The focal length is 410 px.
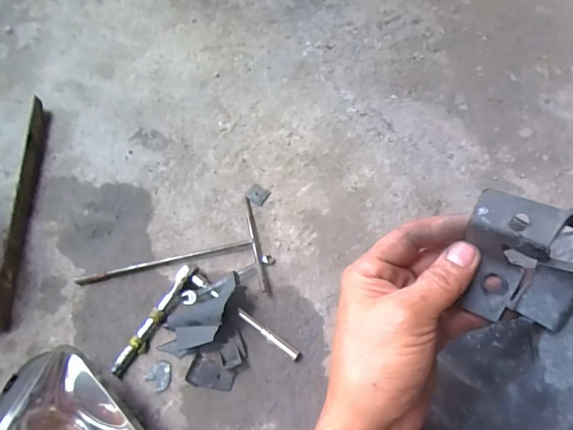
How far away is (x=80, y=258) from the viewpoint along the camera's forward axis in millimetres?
680

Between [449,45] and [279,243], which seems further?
[449,45]

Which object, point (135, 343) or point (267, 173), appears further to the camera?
point (267, 173)

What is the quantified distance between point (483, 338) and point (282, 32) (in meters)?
0.786

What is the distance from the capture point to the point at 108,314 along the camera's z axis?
2.101 feet

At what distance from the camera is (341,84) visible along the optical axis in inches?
33.08

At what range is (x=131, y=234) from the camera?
0.709 meters

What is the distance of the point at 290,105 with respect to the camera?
81.9cm

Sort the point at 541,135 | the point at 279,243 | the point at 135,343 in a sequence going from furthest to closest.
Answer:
the point at 541,135 > the point at 279,243 > the point at 135,343

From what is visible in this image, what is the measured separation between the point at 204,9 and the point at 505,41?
66.0 cm

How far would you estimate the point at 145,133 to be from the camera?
0.805 metres

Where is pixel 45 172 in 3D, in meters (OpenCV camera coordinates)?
(-0.450, -0.079, 0.770)

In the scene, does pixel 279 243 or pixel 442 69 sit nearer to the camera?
pixel 279 243

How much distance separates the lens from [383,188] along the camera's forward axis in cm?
72.5

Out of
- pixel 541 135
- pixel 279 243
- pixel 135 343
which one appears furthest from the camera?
pixel 541 135

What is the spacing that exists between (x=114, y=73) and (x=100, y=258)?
0.425 metres

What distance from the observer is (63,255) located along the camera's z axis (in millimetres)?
686

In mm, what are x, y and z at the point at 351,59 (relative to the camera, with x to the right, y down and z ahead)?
(137, -325, 866)

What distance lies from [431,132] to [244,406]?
0.578m

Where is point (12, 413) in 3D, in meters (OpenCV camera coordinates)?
(-0.294, 0.214, 0.438)

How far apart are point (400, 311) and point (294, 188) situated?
20.72 inches

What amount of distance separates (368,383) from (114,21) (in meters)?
1.000

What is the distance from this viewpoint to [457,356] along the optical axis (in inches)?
13.10
